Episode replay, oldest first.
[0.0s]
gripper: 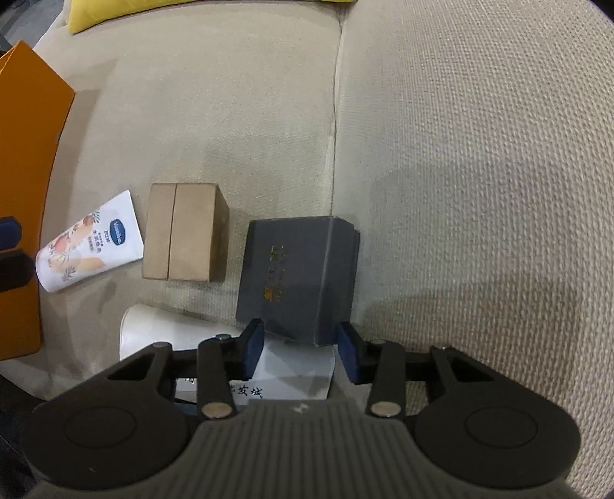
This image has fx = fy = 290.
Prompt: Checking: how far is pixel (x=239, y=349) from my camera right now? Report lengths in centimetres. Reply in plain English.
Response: In this image, the depth of pixel (x=239, y=349) is roughly 9.3 centimetres.

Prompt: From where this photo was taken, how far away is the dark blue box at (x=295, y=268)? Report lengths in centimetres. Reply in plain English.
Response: From the lens, the dark blue box at (x=295, y=268) is about 16.5 centimetres away.

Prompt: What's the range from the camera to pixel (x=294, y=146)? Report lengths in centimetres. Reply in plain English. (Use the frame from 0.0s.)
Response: Pixel (x=294, y=146) has a depth from the camera of 22.2 centimetres.

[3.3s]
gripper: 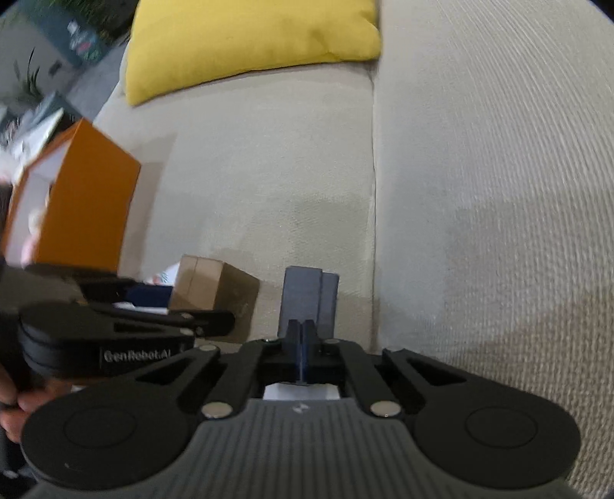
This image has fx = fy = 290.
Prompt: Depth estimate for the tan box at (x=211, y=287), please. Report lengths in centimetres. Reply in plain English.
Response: From where the picture was taken, the tan box at (x=211, y=287) is about 20.1 centimetres away.

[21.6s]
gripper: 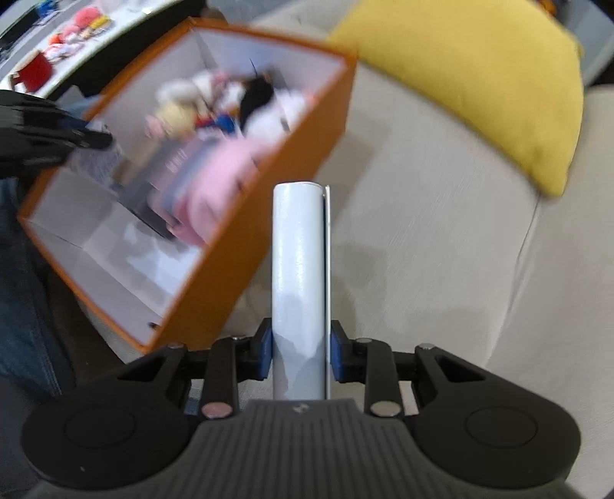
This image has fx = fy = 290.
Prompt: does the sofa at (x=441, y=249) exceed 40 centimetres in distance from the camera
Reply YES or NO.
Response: NO.

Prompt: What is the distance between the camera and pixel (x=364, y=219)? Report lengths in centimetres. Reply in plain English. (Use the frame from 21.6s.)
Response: Pixel (x=364, y=219) appears at a camera distance of 31.8 centimetres.

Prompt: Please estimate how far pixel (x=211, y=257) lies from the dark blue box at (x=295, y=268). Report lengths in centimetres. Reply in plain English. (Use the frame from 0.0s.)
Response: Pixel (x=211, y=257) and the dark blue box at (x=295, y=268) sit about 4.9 centimetres from each other.

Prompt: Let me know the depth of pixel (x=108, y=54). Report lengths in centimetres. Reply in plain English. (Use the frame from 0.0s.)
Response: The picture puts pixel (x=108, y=54) at a depth of 21.8 centimetres.

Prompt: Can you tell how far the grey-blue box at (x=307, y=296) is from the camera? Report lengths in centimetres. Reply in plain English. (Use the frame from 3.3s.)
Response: The grey-blue box at (x=307, y=296) lies at roughly 13.7 centimetres from the camera.

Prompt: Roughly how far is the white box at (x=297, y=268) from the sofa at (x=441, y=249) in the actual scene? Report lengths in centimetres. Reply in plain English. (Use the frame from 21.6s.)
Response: The white box at (x=297, y=268) and the sofa at (x=441, y=249) sit about 25.2 centimetres from each other.

